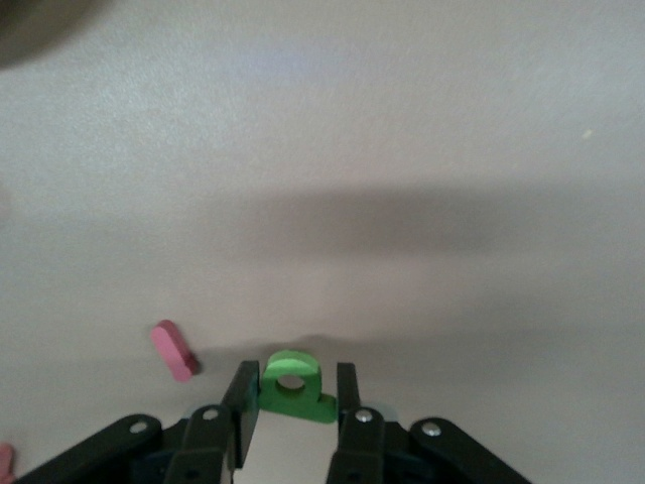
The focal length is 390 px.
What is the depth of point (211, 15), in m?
0.152
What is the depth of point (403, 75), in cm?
15.8
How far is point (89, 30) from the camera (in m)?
0.152
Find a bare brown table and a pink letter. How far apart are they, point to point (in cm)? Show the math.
Bare brown table: at (403, 131), depth ≈ 16.2 cm
Pink letter: at (173, 350), depth ≈ 17.3 cm
Offset in the image plane ≈ 13.7 cm
Depth offset = 17.3 − 16.2 = 1.1 cm
Distance = √(offset in the image plane² + depth offset²) = √(13.7² + 1.1²) = 13.7 cm
